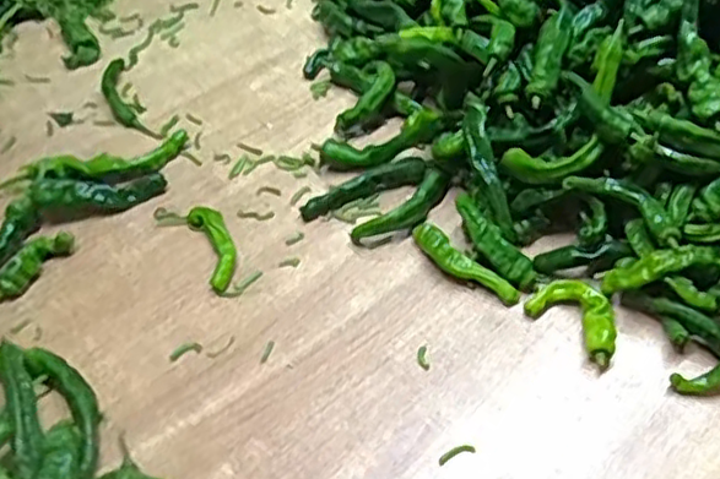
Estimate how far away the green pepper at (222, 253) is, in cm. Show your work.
Opposite edges: (194, 207), (226, 292)
Physical span ≈ 8.5 cm
Span in the image = √((226 − 194)² + (292 − 207)²) = 91 px
Focal length ≈ 770 px
Depth = focal length × physical span ÷ span in the image = 770 × 8.5 ÷ 91 = 71.9 cm
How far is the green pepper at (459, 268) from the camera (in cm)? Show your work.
Opposite edges: (414, 228), (512, 305)
Physical span ≈ 11.1 cm
Span in the image = √((512 − 414)² + (305 − 228)²) = 125 px
Depth = focal length × physical span ÷ span in the image = 770 × 11.1 ÷ 125 = 68.4 cm
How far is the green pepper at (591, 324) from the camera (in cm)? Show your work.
Opposite edges: (531, 295), (613, 355)
Physical span ≈ 8.6 cm
Span in the image = √((613 − 531)² + (355 − 295)²) = 102 px
Depth = focal length × physical span ÷ span in the image = 770 × 8.6 ÷ 102 = 64.9 cm
